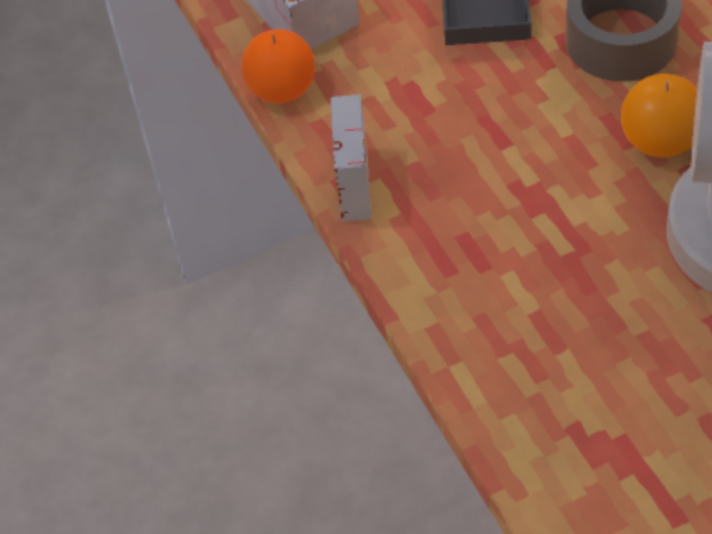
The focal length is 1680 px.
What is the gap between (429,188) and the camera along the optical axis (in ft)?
4.840

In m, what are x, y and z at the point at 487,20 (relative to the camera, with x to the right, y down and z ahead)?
(0.123, -0.230, 1.580)

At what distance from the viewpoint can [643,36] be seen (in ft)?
4.901

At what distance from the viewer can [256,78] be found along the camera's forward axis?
1.506 metres

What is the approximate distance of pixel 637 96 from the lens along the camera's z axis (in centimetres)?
144.0

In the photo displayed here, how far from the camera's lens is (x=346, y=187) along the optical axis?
4.665 feet

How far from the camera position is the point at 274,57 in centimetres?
149.8

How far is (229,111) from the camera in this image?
90.38 inches

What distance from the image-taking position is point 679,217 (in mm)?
1394

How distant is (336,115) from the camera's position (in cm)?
143.4
